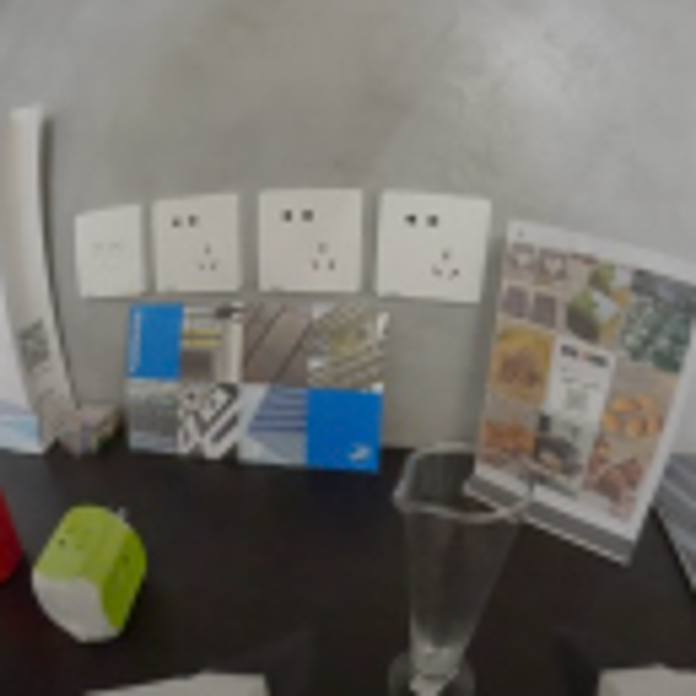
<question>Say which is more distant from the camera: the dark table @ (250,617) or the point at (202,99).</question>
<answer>the point at (202,99)</answer>
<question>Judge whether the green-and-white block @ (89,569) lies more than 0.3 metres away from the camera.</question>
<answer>nope</answer>
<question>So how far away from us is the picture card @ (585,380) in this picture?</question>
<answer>about 0.294 metres</answer>
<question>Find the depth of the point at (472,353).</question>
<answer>about 0.389 metres</answer>
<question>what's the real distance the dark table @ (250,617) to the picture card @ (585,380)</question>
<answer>about 0.270 metres</answer>
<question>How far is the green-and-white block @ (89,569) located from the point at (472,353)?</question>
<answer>about 0.329 metres</answer>
